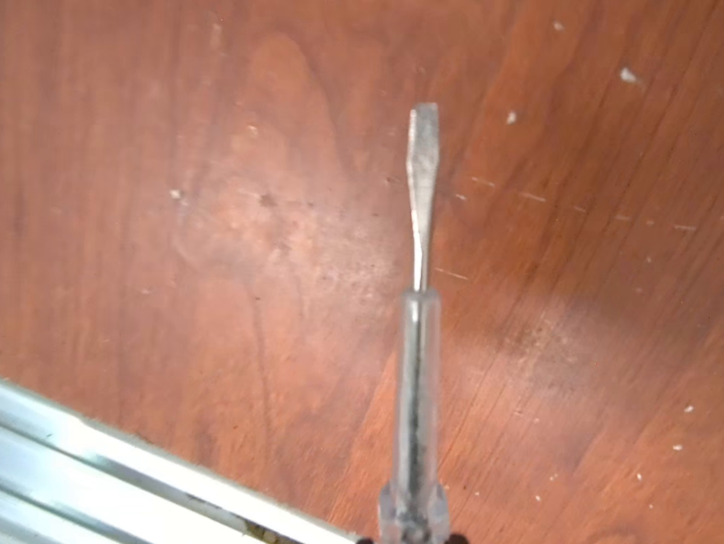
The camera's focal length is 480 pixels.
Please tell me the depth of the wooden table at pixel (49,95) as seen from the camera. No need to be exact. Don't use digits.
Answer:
One hundred forty-five millimetres
